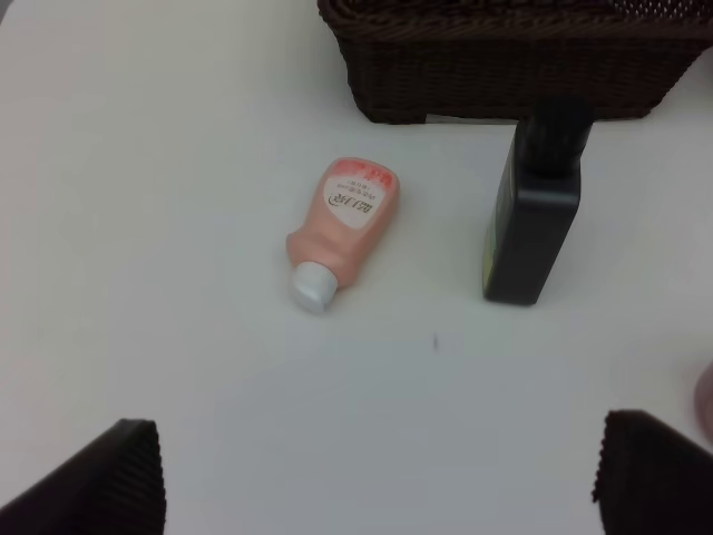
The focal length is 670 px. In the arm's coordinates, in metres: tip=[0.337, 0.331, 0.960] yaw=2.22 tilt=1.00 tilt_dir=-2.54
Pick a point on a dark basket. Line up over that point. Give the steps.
Dark basket: pixel (501, 66)
Spot straight below the gripper: below the image
Offset right in the image ≈ 0.110 m
Offset up in the image ≈ 0.342 m
Image right, in the arm's axes = (cos(yaw), sin(yaw)) = (cos(2.22), sin(2.22)) = (-0.605, 0.797)
Image up, in the arm's axes = (-sin(yaw), cos(yaw)) = (-0.797, -0.605)
Move = offset right × image right + offset up × image up = 0.110 × (-0.605, 0.797) + 0.342 × (-0.797, -0.605) = (-0.339, -0.119) m
New position = tip + move = (0.337, 0.331) + (-0.339, -0.119) = (-0.002, 0.212) m
Length of the move = √((-0.339)² + (-0.119)²) = 0.359 m
Lined up to begin with (within 0.02 m)? 0.359 ≥ 0.02, so no
